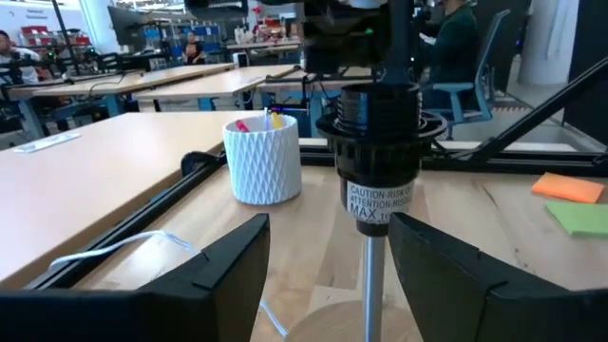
(1) Need the camera-distance difference: point <468, 106> minus point <317, 307>. Give it in metres. Number only.
Solution: 1.830
(2) Depth of point <63, 101> from the viewer? Give it in metres. Number only.
Solution: 2.843
(3) How far from point <317, 307> is point <468, 106>? Give it in metres. Number only.
Solution: 2.230
